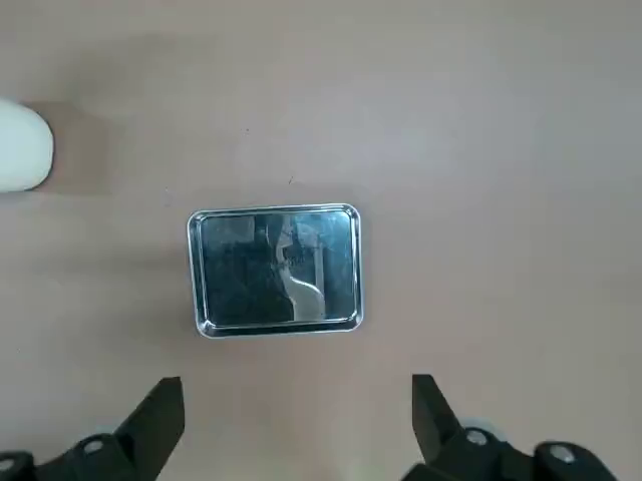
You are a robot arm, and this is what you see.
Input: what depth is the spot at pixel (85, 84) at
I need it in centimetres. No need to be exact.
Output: ~58 cm.
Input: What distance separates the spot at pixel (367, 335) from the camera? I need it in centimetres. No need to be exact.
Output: ~64 cm.
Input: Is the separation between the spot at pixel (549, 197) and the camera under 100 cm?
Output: Yes.
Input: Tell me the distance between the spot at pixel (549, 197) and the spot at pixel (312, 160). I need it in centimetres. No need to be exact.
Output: ~38 cm.
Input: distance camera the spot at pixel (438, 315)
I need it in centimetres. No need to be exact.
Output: ~64 cm.
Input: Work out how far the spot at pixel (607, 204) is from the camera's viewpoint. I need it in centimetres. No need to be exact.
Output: ~62 cm.
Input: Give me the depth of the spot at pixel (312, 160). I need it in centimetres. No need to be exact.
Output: ~60 cm.
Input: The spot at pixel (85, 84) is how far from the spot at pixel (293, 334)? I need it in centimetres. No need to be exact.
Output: ~50 cm.
